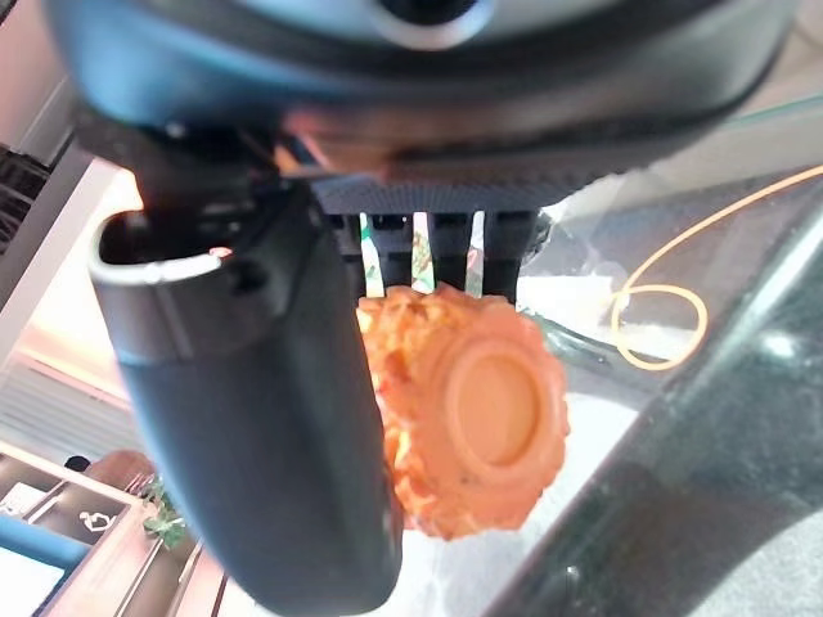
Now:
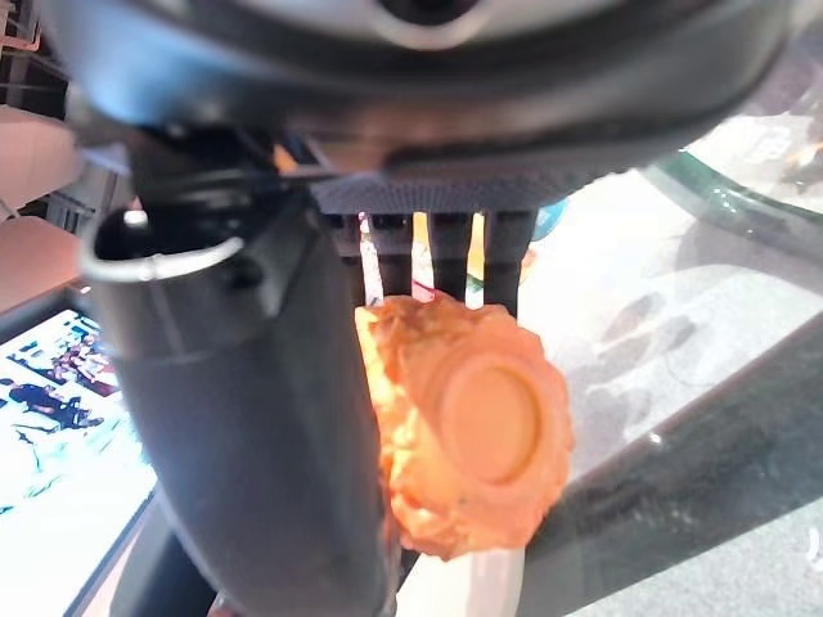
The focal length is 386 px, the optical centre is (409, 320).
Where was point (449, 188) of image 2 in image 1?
on the gripper
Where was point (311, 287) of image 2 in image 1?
on the gripper
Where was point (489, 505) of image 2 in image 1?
moved
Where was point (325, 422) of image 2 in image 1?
on the gripper
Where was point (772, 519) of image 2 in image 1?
out of view
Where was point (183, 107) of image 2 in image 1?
on the gripper
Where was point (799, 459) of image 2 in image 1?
[627, 594]
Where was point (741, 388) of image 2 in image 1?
[574, 520]
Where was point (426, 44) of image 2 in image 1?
on the gripper
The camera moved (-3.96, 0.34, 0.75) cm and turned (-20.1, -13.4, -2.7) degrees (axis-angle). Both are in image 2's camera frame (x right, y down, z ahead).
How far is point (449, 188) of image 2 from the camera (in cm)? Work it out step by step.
In image 1: it moves with the camera, so can't triangulate
Depth ≈ 6.8 cm
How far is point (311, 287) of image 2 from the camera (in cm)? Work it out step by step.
In image 1: it moves with the camera, so can't triangulate
Depth ≈ 5.7 cm
